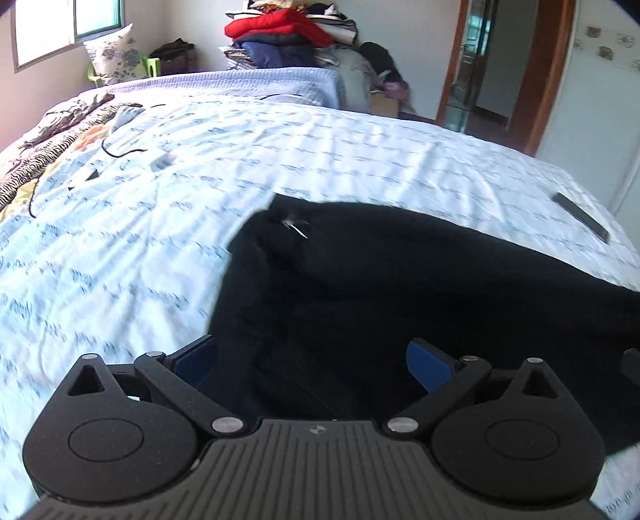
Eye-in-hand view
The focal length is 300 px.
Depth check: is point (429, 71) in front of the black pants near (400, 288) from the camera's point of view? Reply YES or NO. NO
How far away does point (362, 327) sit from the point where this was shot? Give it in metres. Depth: 0.236 metres.
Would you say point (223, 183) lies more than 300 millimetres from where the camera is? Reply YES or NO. YES
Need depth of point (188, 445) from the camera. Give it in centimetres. 5.0 centimetres.
